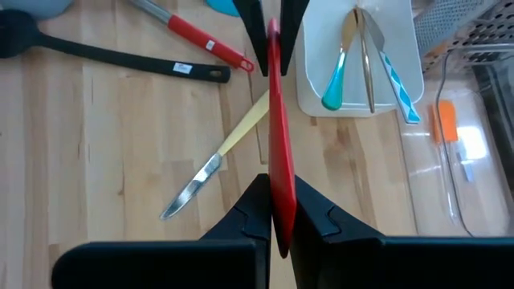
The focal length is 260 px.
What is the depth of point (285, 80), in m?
0.375
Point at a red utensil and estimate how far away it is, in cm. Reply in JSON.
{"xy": [177, 24], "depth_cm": 35.6}
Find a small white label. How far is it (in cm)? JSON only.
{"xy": [181, 67], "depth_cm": 35.4}
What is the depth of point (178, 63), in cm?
35.6
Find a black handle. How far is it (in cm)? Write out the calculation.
Location: (214, 73)
Endpoints: (38, 42), (229, 76)
Apparent size = √((229 - 38)² + (76 - 42)²) = 194 px
Actual size ≈ 24.8 cm
Distance from the camera = focal length × actual size / apparent size = 260 × 24.8 / 194 = 33.2 cm
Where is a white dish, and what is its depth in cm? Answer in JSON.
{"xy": [318, 43], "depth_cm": 38.4}
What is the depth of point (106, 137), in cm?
33.4
